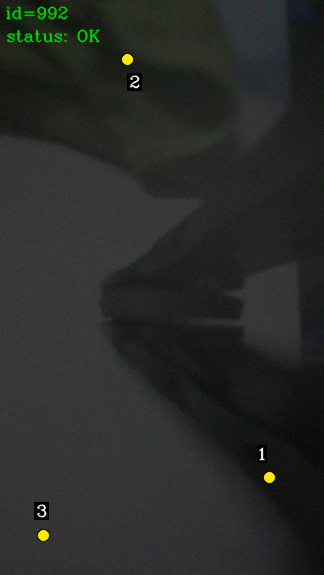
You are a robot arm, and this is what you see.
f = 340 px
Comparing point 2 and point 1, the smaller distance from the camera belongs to point 1.
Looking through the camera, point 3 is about 4 inches away.
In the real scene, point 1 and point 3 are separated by 3 inches, point to point.
